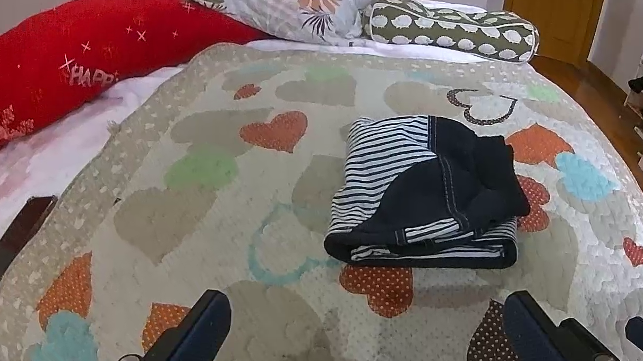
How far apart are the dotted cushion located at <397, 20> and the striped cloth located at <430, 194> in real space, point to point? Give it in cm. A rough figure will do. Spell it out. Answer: fifty-four centimetres
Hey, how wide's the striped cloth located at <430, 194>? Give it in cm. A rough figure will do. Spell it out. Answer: sixteen centimetres
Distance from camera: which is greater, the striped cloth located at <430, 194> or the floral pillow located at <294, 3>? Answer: the floral pillow
